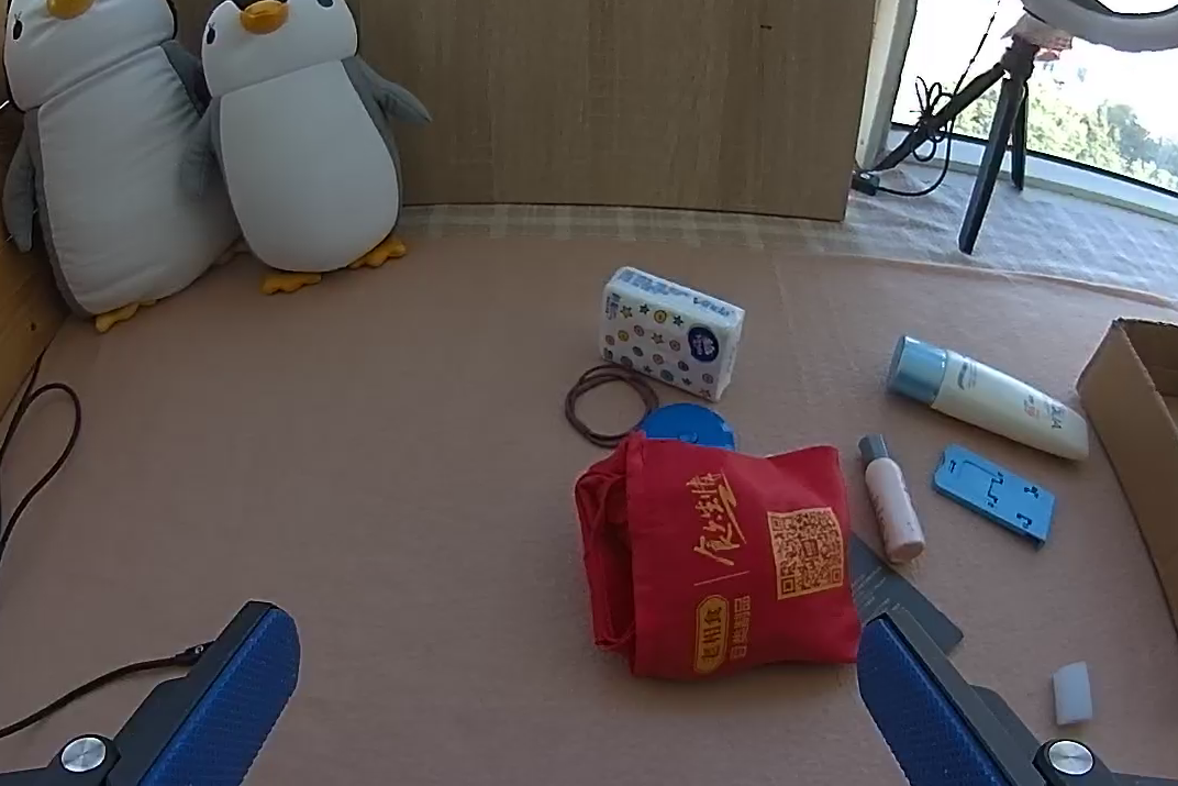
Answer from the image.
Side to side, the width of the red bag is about 4.3 in.
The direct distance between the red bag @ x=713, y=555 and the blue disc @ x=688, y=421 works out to 4.2 in.
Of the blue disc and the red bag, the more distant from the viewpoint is the blue disc.
